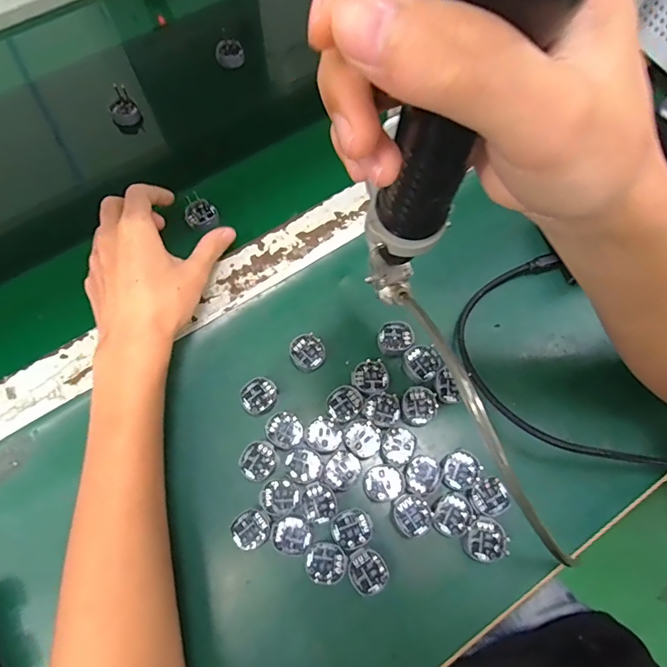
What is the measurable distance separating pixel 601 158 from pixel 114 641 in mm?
297

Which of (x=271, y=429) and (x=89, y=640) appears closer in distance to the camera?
(x=89, y=640)

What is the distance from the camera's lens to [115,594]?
24.0 cm

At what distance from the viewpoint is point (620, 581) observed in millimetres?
1022

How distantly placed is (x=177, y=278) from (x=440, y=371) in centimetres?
21.0

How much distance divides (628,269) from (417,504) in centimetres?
20.5

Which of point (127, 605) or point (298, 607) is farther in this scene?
point (298, 607)

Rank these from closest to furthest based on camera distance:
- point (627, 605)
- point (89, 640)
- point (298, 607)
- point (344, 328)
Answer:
point (89, 640)
point (298, 607)
point (344, 328)
point (627, 605)

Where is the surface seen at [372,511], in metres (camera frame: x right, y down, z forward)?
(0.027, 0.125, 0.317)

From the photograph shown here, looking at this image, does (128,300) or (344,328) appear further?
(344,328)

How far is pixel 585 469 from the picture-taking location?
0.336 metres

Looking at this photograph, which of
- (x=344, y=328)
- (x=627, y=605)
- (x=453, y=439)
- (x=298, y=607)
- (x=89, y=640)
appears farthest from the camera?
(x=627, y=605)

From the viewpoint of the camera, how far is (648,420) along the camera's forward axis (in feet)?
1.138

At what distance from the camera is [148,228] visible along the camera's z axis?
329 mm

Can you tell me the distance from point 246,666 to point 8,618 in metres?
0.163

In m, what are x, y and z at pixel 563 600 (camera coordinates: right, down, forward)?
(0.237, 0.274, 0.466)

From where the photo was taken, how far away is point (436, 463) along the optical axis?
0.330 meters

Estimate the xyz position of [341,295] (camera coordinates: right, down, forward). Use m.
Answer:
(0.006, -0.032, 0.382)

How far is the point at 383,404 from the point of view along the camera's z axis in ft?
1.127

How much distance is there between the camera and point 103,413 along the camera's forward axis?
285mm

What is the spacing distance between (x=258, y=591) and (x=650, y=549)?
3.521 feet

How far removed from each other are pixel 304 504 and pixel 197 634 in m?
0.107

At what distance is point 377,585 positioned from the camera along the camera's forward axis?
0.300 metres
